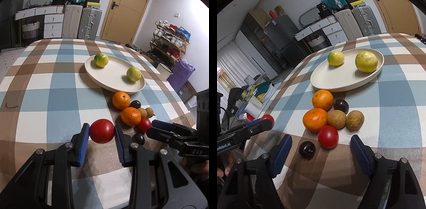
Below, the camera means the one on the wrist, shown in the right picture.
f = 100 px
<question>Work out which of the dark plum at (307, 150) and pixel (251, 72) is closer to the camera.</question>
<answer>the dark plum at (307, 150)</answer>
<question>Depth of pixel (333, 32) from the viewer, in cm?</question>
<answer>146.2 centimeters</answer>
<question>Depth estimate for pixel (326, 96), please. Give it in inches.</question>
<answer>6.8 inches</answer>
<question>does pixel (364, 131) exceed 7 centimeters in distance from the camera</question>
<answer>yes</answer>
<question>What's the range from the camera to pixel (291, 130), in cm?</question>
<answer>20.2 centimeters</answer>
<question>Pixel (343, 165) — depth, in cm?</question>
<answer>10.7 centimeters</answer>
